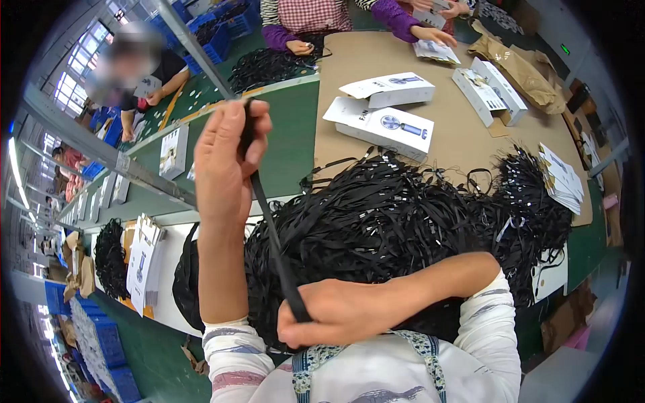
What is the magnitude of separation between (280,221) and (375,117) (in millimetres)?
321

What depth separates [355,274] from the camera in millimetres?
326

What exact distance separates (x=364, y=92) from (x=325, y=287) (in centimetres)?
40.9

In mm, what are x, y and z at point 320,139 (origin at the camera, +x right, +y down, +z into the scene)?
(-2, -173, 503)

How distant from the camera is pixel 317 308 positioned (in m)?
0.15

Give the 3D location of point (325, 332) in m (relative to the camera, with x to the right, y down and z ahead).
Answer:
(0.004, 0.103, 0.149)

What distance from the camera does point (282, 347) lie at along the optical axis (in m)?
0.40

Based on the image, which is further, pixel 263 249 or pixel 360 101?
pixel 360 101

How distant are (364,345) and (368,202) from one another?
26.2 centimetres

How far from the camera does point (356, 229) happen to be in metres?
0.37

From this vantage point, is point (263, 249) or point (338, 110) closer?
point (263, 249)

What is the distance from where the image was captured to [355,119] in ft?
1.45

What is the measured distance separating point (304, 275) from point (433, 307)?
0.823ft

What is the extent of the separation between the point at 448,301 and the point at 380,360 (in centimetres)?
19.2

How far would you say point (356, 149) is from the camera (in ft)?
1.55

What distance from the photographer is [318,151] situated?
1.623 ft

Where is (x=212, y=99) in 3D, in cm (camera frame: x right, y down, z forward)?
(-47.8, -47.6, 71.9)

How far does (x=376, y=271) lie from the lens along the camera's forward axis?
33.1cm

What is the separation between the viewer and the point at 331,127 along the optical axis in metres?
0.50

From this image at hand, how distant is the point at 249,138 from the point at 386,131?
13.68 inches
